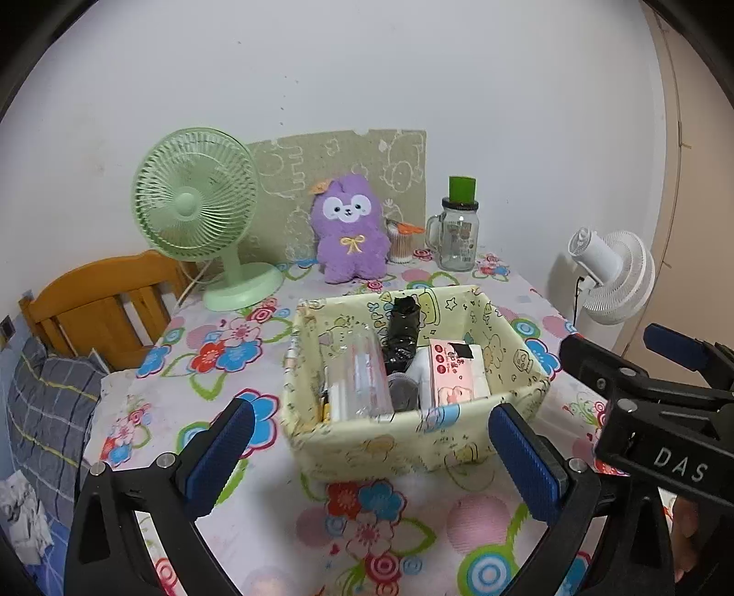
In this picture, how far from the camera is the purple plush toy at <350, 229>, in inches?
Maybe 19.2 inches.

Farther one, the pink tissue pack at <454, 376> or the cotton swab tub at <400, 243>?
The cotton swab tub is further.

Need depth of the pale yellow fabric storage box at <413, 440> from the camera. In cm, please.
Depth: 17.5 centimetres.

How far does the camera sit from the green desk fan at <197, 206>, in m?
0.317 metres from the camera.

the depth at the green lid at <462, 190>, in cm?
I'd estimate 45.7 centimetres.

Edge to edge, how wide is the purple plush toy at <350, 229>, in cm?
Close to 13.2 centimetres.

